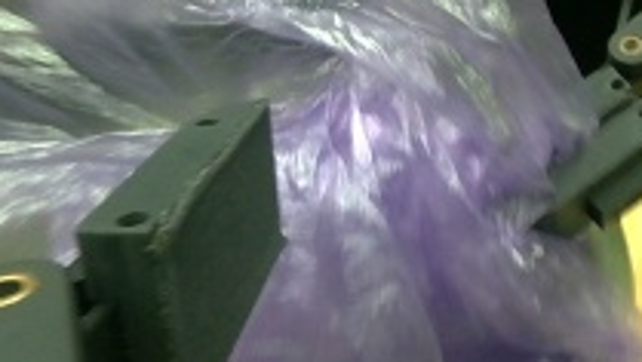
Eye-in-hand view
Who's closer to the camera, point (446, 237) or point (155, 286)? Point (155, 286).
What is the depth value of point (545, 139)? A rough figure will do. 13 centimeters.
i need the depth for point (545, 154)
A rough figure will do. 13 centimeters.
